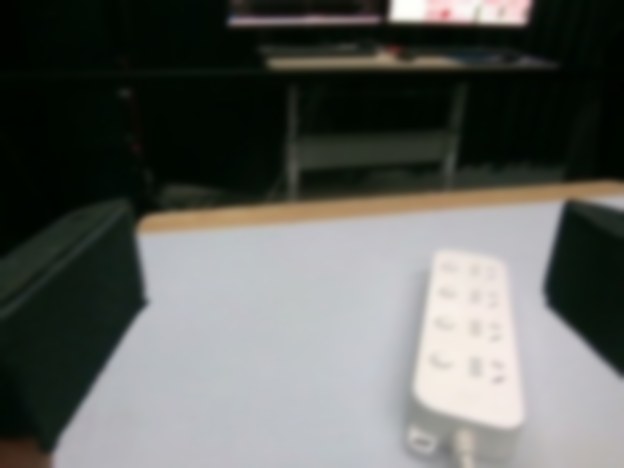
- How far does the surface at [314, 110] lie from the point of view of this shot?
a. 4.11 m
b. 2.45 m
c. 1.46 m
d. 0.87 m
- b
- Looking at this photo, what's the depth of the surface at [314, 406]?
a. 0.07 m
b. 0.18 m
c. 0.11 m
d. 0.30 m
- d
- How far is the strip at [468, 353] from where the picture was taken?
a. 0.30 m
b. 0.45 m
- a
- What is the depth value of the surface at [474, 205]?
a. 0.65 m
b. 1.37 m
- a
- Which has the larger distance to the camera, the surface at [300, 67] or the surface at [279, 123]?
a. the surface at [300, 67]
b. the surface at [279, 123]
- b
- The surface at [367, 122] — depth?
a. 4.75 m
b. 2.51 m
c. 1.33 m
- b
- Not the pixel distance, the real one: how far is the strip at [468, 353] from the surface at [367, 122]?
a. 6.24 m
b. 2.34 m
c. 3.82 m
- b
